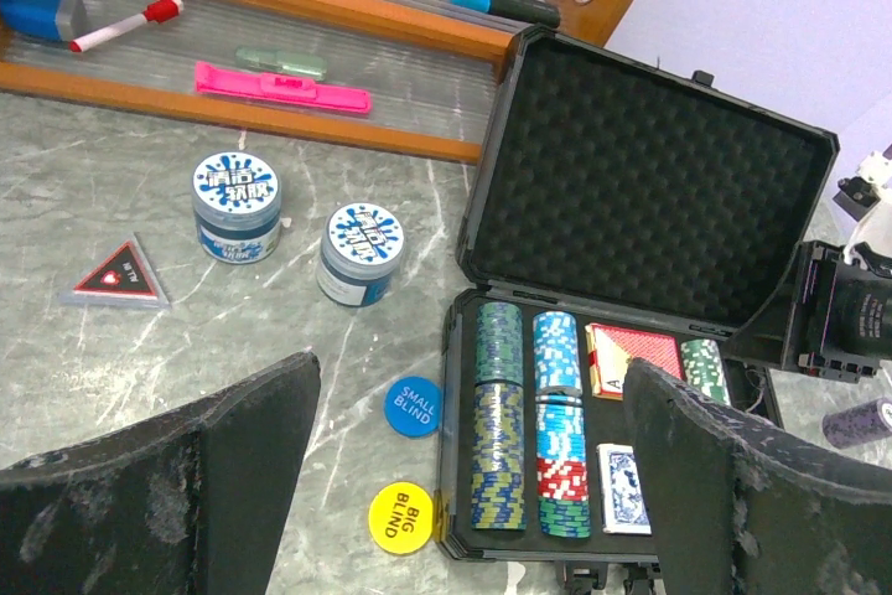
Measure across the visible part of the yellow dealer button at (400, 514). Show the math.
Physical span ≈ 5.0 cm
Opposite edges: (400, 482), (400, 554)
Apparent span = 554 - 482 = 72 px
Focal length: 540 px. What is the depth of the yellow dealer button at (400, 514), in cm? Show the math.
Depth = focal length × physical span / apparent span = 540 × 5.0 / 72 = 37.5 cm
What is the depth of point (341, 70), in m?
0.582
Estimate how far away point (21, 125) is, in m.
0.434
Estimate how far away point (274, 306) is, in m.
0.442
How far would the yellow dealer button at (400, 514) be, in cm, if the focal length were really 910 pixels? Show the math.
Depth = focal length × physical span / apparent span = 910 × 5.0 / 72 = 63.2 cm
